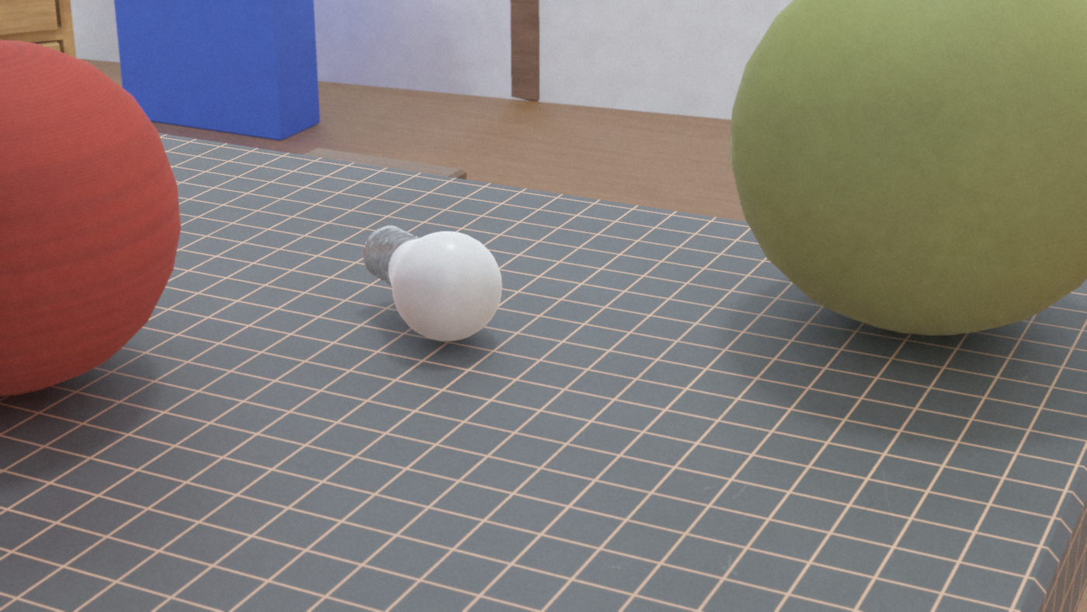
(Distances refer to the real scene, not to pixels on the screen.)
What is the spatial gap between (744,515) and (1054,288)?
3.53 inches

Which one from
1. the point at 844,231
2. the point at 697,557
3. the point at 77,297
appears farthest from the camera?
the point at 844,231

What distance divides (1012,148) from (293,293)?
15.8cm

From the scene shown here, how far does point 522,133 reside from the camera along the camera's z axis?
2.975 meters

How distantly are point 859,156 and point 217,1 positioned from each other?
8.816 feet

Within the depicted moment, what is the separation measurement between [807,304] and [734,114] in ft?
0.157

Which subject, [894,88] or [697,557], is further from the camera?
[894,88]

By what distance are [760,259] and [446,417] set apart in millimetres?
109

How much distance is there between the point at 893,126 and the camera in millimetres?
318

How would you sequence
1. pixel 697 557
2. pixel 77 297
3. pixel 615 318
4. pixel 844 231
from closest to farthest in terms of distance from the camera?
1. pixel 697 557
2. pixel 77 297
3. pixel 844 231
4. pixel 615 318

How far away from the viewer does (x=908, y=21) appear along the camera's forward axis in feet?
1.058

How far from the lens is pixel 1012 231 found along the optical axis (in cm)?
32.0

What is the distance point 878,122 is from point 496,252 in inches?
4.58

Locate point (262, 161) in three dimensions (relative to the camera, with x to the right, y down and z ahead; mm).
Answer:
(-77, -39, 475)

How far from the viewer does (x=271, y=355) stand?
351 mm

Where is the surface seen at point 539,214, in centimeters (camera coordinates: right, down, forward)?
(-0.1, -2.3, 43.3)

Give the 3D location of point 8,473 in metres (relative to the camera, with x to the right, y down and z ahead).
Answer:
(-0.094, 0.029, 0.304)

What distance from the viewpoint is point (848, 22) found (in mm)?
329

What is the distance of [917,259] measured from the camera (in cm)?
32.5

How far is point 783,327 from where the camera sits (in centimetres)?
36.4

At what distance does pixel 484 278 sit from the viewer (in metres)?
0.348

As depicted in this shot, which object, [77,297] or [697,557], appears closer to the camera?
[697,557]
